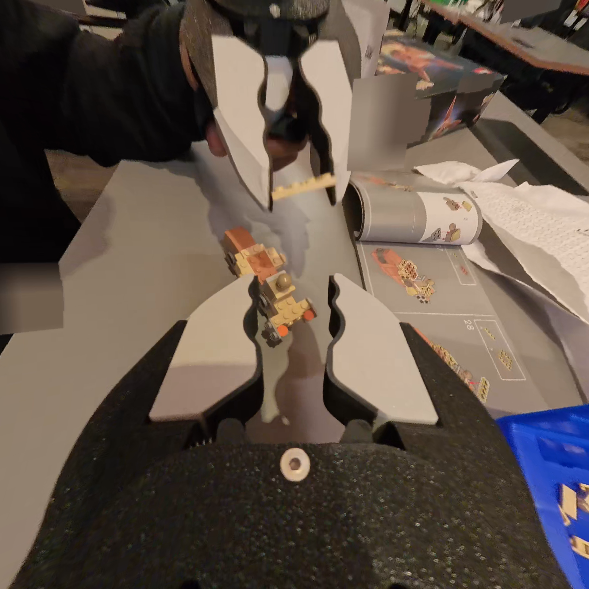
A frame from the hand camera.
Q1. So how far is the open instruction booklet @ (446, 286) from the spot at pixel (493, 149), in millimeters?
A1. Approximately 381 millimeters.

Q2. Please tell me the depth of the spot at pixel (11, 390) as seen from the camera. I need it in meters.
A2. Estimated at 0.16 meters.

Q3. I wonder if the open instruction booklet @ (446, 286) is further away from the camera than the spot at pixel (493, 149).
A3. no

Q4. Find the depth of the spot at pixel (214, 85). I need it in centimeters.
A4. 13 centimeters from the camera.

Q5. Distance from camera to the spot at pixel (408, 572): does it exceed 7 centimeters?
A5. no

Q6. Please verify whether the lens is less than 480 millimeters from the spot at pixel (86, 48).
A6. yes

